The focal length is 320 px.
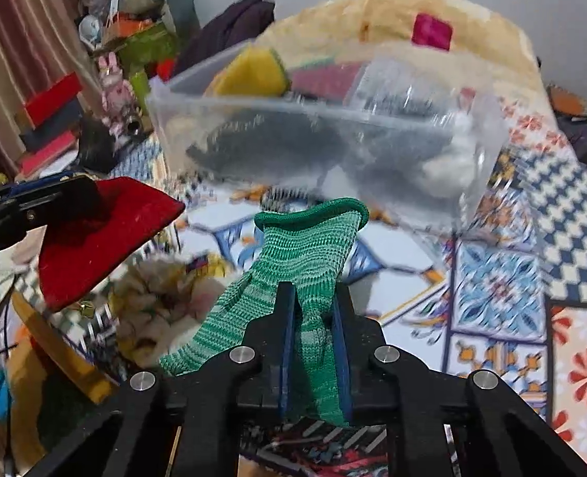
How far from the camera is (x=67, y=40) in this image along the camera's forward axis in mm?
1229

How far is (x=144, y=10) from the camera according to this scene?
1318 millimetres

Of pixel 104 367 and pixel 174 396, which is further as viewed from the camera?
pixel 104 367

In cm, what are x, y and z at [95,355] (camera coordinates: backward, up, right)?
(-16.8, -7.7, -12.7)

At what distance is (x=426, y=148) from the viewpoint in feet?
0.523

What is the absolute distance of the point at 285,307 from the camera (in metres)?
0.104

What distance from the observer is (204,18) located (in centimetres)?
148.9

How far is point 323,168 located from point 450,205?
8.6cm

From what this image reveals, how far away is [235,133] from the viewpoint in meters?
0.212

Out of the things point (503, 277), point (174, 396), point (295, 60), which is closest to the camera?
point (174, 396)

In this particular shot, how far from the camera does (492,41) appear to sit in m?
0.494

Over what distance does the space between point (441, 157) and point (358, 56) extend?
428mm

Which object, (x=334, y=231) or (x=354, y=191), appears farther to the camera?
(x=354, y=191)

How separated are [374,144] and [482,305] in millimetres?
115

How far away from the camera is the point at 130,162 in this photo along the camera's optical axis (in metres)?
0.319

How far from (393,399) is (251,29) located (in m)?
0.949

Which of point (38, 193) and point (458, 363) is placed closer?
point (38, 193)

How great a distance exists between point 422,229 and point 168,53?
1.763 meters

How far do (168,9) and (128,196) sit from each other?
178.6 centimetres

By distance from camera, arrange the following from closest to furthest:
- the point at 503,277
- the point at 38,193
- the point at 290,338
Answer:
the point at 290,338 < the point at 38,193 < the point at 503,277

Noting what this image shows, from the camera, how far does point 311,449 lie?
12.6 cm

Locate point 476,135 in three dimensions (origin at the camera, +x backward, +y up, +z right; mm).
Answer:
(-140, 52, 94)

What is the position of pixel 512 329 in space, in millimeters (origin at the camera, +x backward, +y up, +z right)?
(-150, -56, 125)
